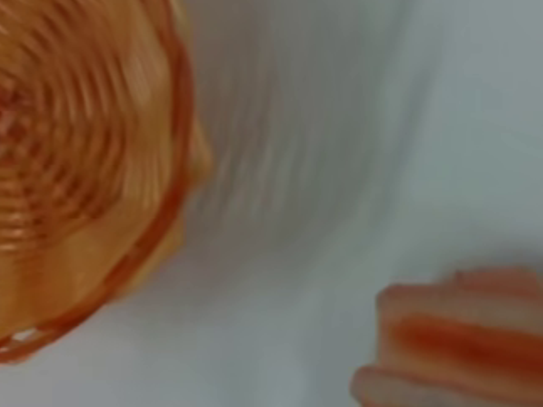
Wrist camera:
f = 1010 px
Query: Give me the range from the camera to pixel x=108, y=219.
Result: roughly 241 mm
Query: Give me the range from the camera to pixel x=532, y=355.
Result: roughly 192 mm
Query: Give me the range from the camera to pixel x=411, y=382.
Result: roughly 198 mm
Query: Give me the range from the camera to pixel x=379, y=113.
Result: roughly 235 mm
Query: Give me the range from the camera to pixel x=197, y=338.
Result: roughly 243 mm
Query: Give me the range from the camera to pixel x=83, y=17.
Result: roughly 247 mm
